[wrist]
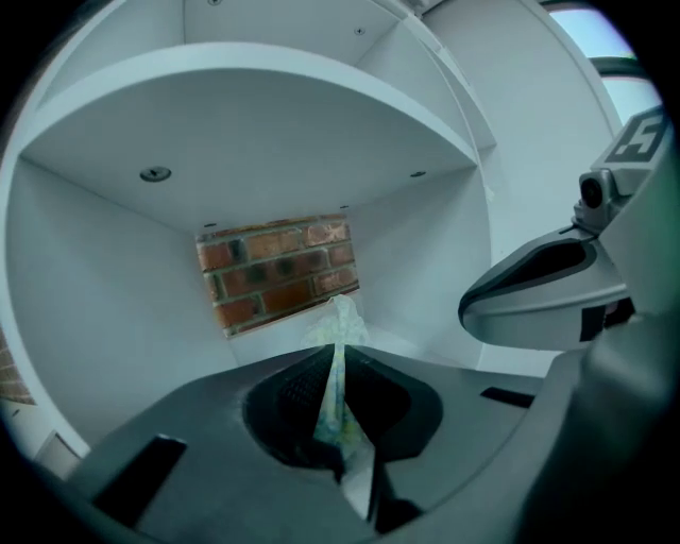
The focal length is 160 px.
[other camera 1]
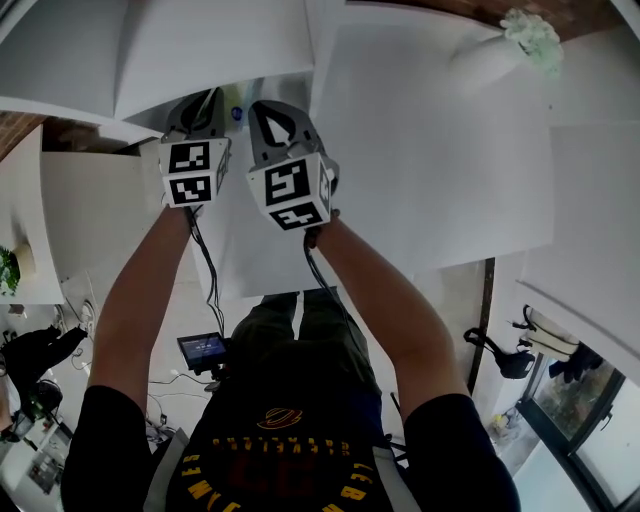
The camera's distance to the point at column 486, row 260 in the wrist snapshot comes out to 13 cm.
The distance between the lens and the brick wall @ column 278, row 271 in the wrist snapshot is 33 cm.
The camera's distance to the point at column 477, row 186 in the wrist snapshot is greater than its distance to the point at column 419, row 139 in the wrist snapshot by 4 cm.
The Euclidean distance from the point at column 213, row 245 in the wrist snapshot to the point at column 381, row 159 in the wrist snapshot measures 32 cm.
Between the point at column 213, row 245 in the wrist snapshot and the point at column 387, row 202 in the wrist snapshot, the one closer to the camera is the point at column 387, row 202 in the wrist snapshot.
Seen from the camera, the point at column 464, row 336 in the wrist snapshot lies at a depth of 16 cm.
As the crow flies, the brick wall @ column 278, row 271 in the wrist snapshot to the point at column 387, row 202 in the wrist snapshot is 25 cm.
